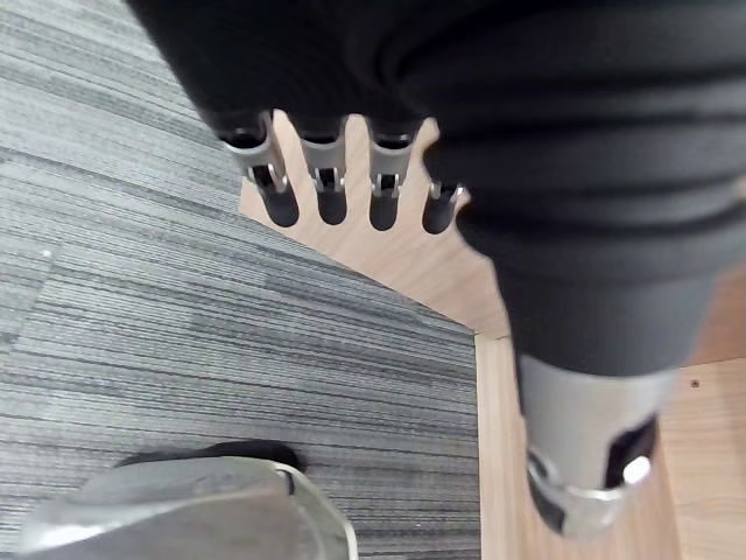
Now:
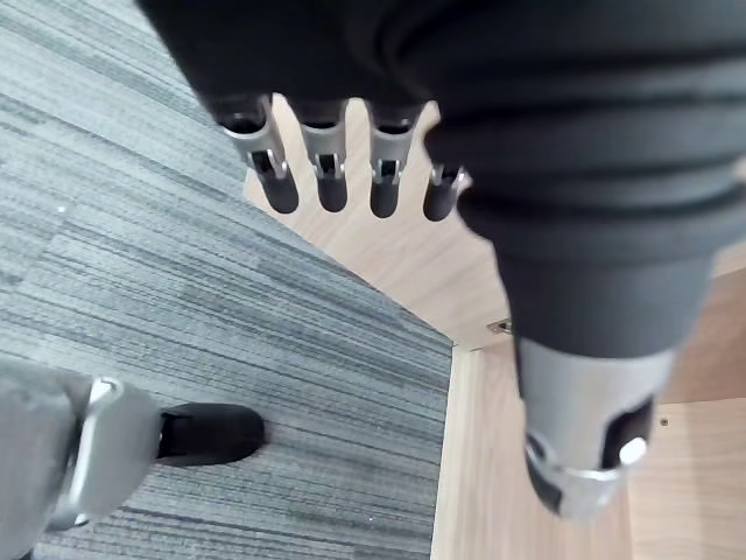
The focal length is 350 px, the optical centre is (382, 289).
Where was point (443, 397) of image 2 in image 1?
[472, 389]
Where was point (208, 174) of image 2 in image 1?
[196, 191]
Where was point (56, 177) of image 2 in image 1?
[35, 218]
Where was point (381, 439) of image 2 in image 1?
[417, 442]
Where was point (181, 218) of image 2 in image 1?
[176, 243]
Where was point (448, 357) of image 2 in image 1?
[471, 347]
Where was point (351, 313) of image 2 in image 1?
[368, 317]
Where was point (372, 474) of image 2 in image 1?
[413, 479]
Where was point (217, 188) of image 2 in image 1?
[209, 205]
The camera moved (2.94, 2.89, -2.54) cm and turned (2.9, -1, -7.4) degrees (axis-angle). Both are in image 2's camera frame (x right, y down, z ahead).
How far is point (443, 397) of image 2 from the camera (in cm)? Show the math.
In image 1: (472, 389)
Lens distortion: small
Without the rotation = (472, 389) rotated by (-2.9, 1, 7.4) degrees = (465, 420)
Parallax in y = 420 − 397 = 23 px
Pixels from centre = 420 − 289 = 131 px
Depth = (focal length × move down − pixels from centre × move ahead) / parallax = (350 × 2.89 − 131 × (-2.54)) / 23 = (1011.5 − (-332.74)) / 23 = 1344.24 / 23 = 58.4 cm
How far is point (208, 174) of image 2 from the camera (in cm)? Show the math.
In image 1: (196, 191)
Lens distortion: small
Without the rotation = (196, 191) rotated by (-2.9, 1, 7.4) degrees = (219, 188)
Parallax in y = 188 − 174 = 14 px
Pixels from centre = 188 − 289 = -101 px
Depth = (focal length × move down − pixels from centre × move ahead) / parallax = (350 × 2.89 − (-101) × (-2.54)) / 14 = (1011.5 − 256.54) / 14 = 754.96 / 14 = 53.9 cm
